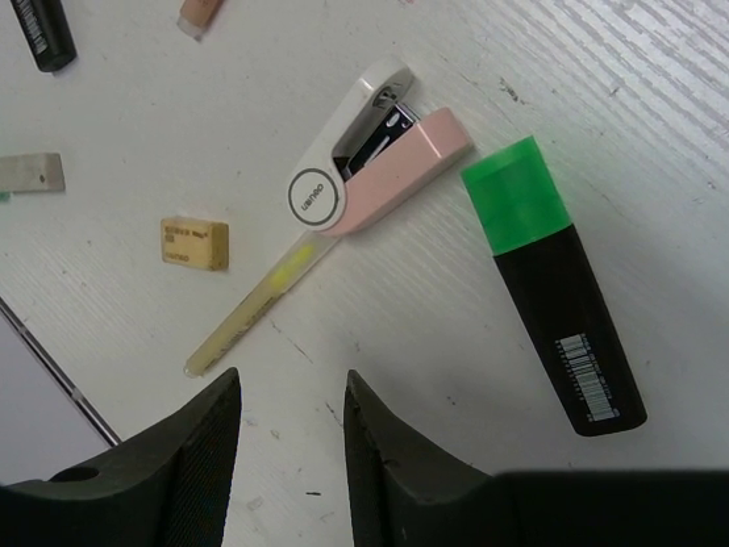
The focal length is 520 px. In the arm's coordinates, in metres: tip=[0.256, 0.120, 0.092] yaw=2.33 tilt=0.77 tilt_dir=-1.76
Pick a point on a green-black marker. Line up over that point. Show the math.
Green-black marker: pixel (533, 239)
Going straight down, the gripper lands at: (394, 315)
Gap right in the image ~ 0.053 m
Gap up in the image ~ 0.038 m
Image right, in the arm's axes = (cos(yaw), sin(yaw)) = (cos(2.33), sin(2.33)) = (-0.688, 0.725)
Image up, in the arm's axes = (-sin(yaw), cos(yaw)) = (-0.725, -0.688)
Move = gap right * image right + gap up * image up = 0.053 * (-0.688, 0.725) + 0.038 * (-0.725, -0.688) = (-0.064, 0.012) m
New position = tip + move = (0.256, 0.120) + (-0.064, 0.012) = (0.192, 0.132) m
Length of the move = sqrt((-0.064)**2 + 0.012**2) = 0.065 m
Lined up already (within 0.02 m)? 0.065 >= 0.02, so no
